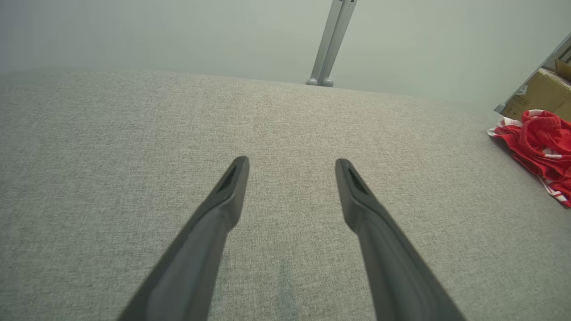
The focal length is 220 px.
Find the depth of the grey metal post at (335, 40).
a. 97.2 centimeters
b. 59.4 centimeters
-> b.
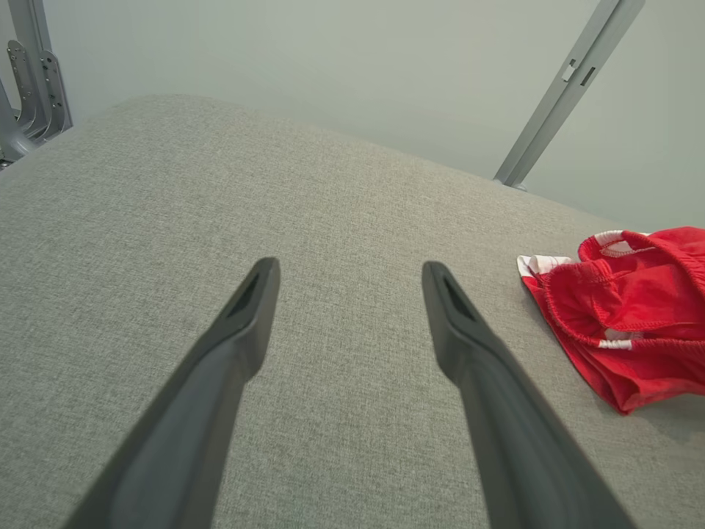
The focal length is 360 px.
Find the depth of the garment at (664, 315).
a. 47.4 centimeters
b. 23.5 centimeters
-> b.
